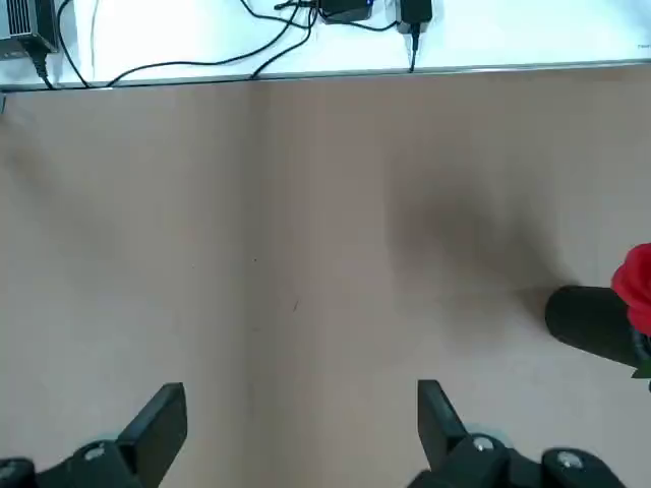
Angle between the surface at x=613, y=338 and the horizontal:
86 degrees
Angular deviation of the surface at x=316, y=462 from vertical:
90 degrees
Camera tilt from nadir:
4 degrees
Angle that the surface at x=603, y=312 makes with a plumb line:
5 degrees
